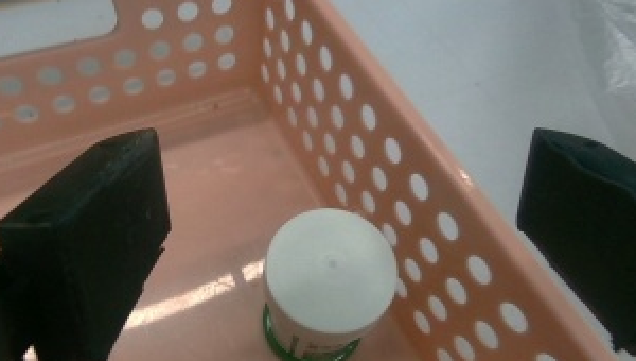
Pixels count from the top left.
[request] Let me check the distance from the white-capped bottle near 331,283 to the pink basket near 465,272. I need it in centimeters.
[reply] 3.9
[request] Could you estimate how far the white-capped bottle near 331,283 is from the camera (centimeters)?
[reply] 13.5
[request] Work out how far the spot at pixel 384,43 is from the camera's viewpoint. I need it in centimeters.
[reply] 27.8
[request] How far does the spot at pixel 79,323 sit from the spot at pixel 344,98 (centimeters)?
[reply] 11.7
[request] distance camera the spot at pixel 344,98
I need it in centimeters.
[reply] 16.5
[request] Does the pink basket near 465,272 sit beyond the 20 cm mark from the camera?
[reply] no
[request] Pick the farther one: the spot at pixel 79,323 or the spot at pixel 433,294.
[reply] spot at pixel 433,294
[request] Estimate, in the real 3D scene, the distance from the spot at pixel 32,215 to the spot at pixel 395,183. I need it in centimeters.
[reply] 10.8
